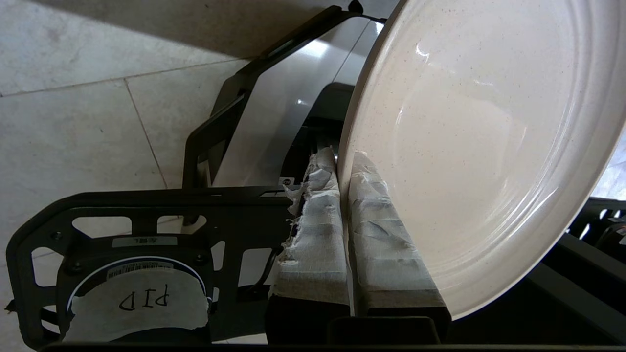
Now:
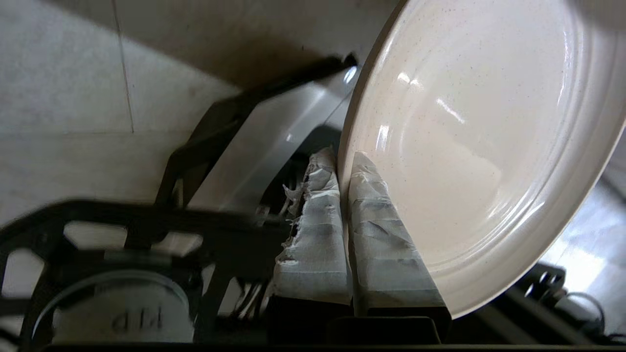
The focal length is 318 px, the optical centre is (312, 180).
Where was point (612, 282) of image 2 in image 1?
out of view
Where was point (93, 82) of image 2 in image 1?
out of view
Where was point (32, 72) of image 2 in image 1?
out of view
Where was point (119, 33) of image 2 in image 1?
out of view
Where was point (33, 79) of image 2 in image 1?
out of view
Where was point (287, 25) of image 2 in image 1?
out of view
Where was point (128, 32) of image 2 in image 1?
out of view
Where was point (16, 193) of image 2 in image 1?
out of view
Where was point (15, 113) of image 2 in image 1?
out of view
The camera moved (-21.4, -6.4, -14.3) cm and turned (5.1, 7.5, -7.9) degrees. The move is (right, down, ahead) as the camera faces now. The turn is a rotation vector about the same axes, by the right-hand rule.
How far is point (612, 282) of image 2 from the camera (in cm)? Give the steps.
Match in image 1: out of view, so can't triangulate
Depth ~ 211.8 cm
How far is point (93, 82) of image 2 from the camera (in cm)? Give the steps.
Match in image 1: out of view, so can't triangulate
Depth ~ 54.7 cm
